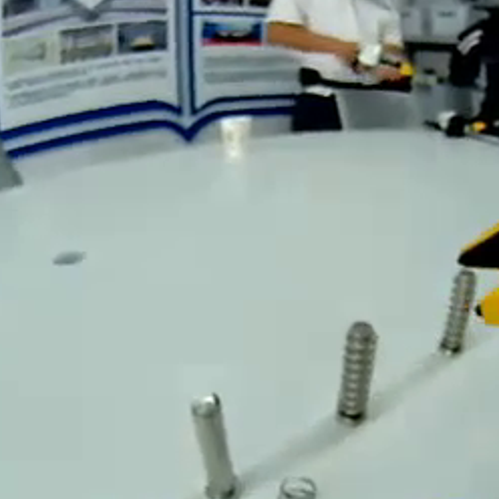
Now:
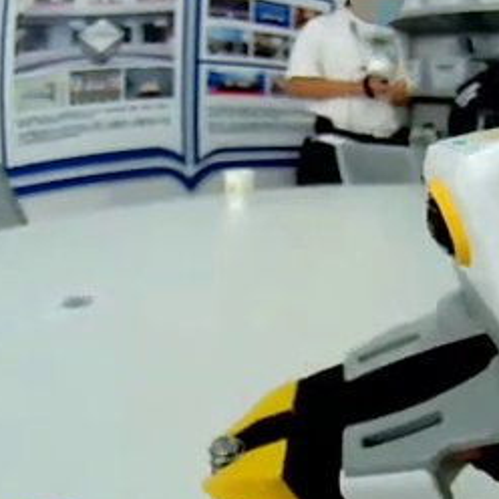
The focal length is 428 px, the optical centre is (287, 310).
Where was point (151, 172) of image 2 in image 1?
[148, 125]
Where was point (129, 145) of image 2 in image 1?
[124, 100]
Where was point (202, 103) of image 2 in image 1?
[197, 54]
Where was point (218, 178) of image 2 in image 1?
[215, 127]
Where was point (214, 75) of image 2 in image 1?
[209, 26]
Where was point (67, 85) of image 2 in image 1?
[58, 44]
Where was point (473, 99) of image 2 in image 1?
[475, 46]
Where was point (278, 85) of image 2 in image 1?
[270, 37]
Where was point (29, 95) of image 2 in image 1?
[19, 57]
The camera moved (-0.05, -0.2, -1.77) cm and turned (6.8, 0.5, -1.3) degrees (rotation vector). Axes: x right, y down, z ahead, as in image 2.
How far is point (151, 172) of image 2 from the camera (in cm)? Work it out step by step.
In image 1: (148, 125)
Lens distortion: too large to triangulate
Estimated depth ≈ 209.8 cm
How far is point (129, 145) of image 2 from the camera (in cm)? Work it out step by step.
In image 1: (124, 100)
Lens distortion: too large to triangulate
Estimated depth ≈ 197.1 cm
